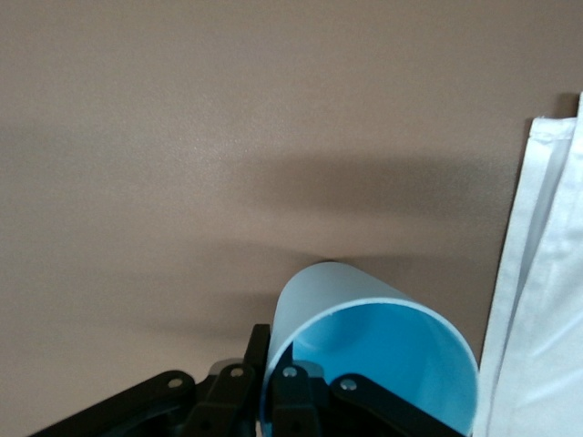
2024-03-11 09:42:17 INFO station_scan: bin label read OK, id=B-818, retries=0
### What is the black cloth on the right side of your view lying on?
The cloth is white, on a tan surface.

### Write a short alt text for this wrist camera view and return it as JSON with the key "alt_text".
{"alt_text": "Black gripper fingers at the rim of a light blue cup above a plain tan surface, with white cloth at the right edge."}

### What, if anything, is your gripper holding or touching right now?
My gripper is holding a light blue cup by its rim.

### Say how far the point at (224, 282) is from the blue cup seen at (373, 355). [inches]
The distance is about 3.6 inches.

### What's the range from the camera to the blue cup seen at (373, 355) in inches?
7.4 inches, roughly.

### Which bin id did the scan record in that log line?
B-818

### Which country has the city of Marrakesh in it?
Marrakesh is in Morocco.

